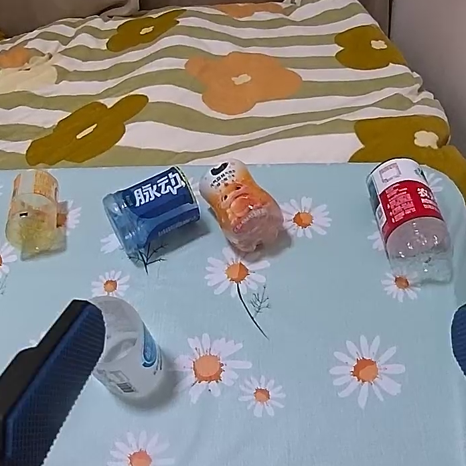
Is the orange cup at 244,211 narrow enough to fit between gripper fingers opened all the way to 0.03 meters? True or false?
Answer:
false
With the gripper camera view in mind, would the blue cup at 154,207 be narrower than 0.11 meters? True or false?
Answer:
true
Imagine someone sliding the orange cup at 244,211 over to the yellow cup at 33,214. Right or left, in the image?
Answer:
left
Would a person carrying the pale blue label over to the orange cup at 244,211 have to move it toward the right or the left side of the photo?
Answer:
right
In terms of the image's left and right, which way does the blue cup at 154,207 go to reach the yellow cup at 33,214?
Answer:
left
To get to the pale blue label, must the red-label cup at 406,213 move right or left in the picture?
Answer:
left
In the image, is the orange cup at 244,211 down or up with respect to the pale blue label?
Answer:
up
